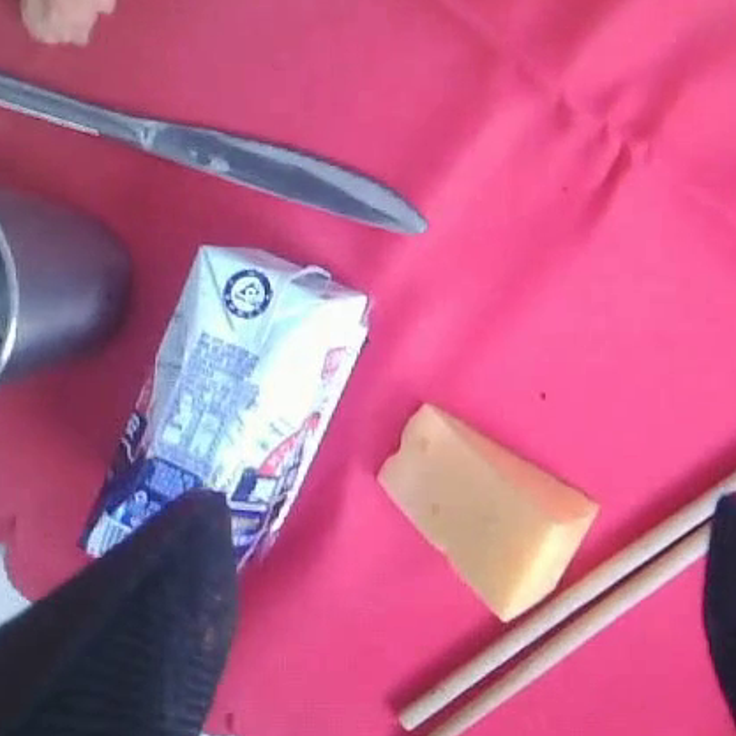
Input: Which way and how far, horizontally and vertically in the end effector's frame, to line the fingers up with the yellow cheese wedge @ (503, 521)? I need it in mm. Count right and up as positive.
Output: (+10, -75)
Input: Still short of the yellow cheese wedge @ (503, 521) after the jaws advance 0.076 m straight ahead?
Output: Yes
